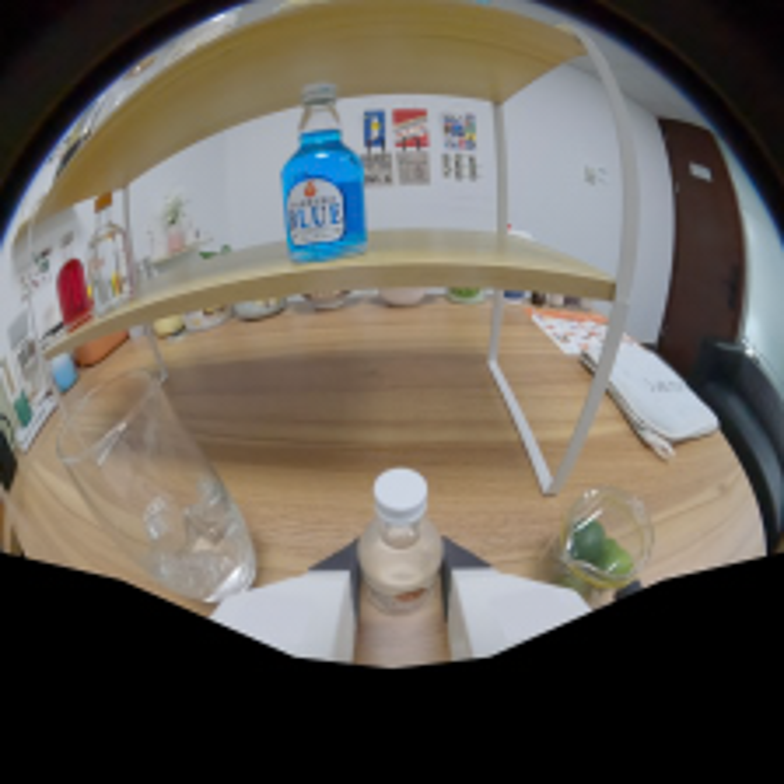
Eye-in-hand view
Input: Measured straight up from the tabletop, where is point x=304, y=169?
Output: 20.5 centimeters.
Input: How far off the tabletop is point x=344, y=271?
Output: 15.7 centimeters.
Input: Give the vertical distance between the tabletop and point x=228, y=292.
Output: 15.5 centimeters.
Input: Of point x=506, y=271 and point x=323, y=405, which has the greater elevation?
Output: Point x=506, y=271.
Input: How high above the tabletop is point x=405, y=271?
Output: 15.6 centimeters.
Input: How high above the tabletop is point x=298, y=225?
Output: 17.8 centimeters.
